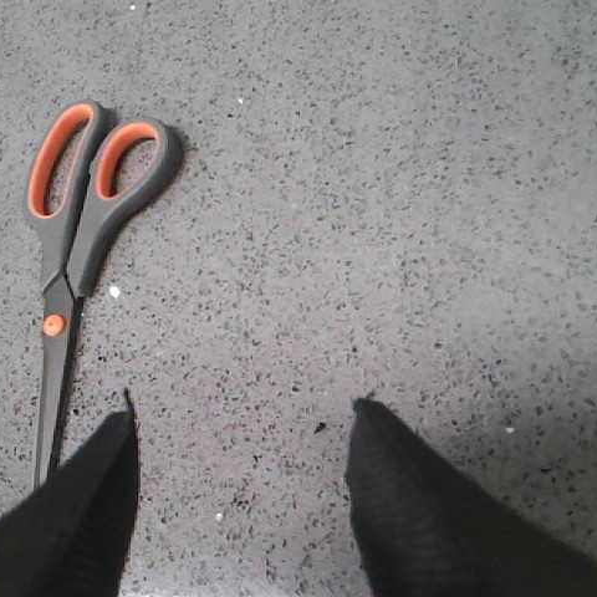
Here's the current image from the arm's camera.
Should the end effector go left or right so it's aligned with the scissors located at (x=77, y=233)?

left

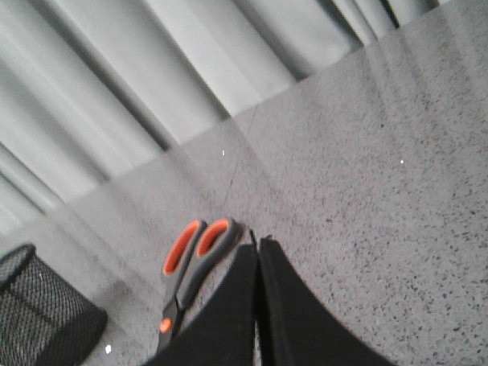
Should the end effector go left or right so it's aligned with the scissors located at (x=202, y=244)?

left

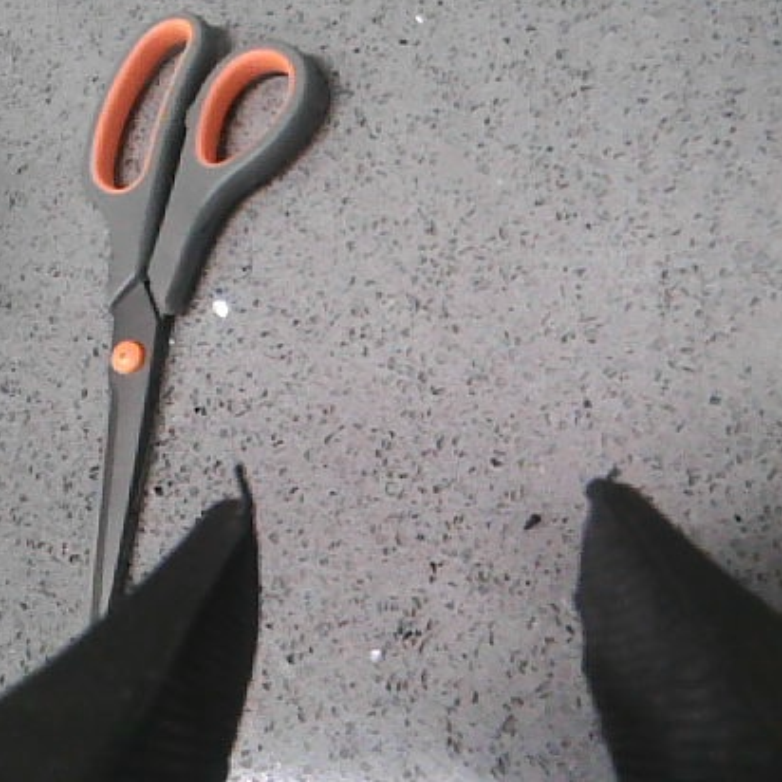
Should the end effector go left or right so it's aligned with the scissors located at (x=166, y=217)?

left

